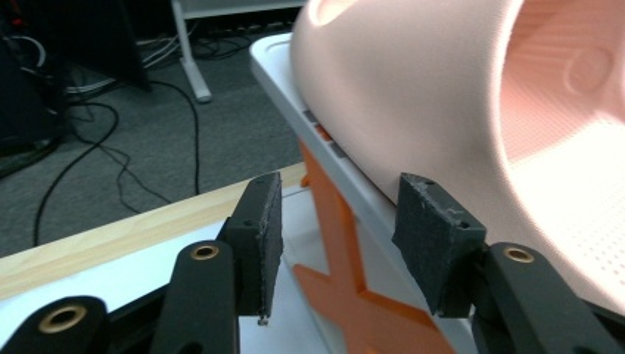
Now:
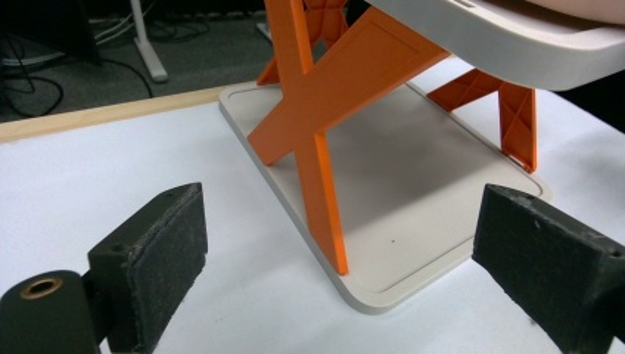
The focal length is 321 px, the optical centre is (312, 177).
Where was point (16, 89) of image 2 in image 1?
[78, 117]
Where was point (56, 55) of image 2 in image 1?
[110, 80]
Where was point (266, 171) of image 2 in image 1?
[312, 311]
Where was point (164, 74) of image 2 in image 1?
[208, 94]
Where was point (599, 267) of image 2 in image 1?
on the gripper
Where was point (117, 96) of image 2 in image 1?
[165, 119]
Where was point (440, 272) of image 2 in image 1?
out of view
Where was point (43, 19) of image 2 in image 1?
[101, 51]
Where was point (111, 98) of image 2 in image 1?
[159, 121]
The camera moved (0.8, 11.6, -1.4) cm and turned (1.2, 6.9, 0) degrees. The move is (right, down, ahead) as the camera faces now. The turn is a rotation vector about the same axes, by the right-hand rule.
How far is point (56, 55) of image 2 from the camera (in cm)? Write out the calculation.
Match in image 1: (110, 80)
Lens distortion: small
Corrected for the turn = (110, 80) rotated by (-1.2, -6.9, 0) degrees = (53, 79)
Disparity in y = 79 - 55 = 24 px
Pixels from centre = 79 - 177 = -98 px
Depth = (focal length * move down - pixels from centre * move ahead) / disparity = (321 * 11.6 - (-98) * (-1.4)) / 24 = (3723.6 - 137.2) / 24 = 3586.4 / 24 = 149.4 cm
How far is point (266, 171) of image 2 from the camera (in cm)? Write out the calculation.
Match in image 1: (312, 311)
Lens distortion: small
Corrected for the turn = (312, 311) rotated by (-1.2, -6.9, 0) degrees = (273, 320)
Disparity in y = 320 - 171 = 149 px
Pixels from centre = 320 - 177 = 143 px
Depth = (focal length * move down - pixels from centre * move ahead) / disparity = (321 * 11.6 - 143 * (-1.4)) / 149 = (3723.6 - (-200.2)) / 149 = 3923.8 / 149 = 26.3 cm
